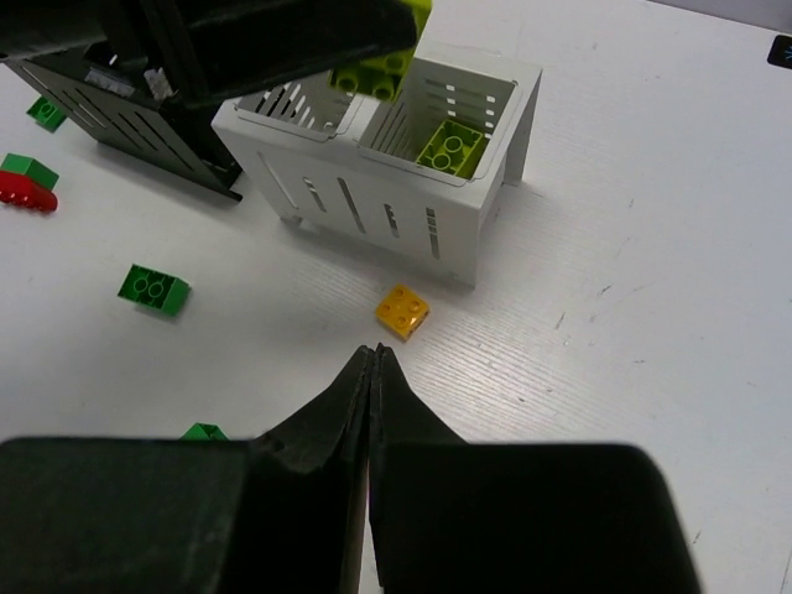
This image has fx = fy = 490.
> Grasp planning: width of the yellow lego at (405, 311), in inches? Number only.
1.4
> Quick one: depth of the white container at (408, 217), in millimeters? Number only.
321
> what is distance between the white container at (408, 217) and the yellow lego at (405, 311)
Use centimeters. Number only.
8.4
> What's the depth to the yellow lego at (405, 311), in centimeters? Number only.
37.6
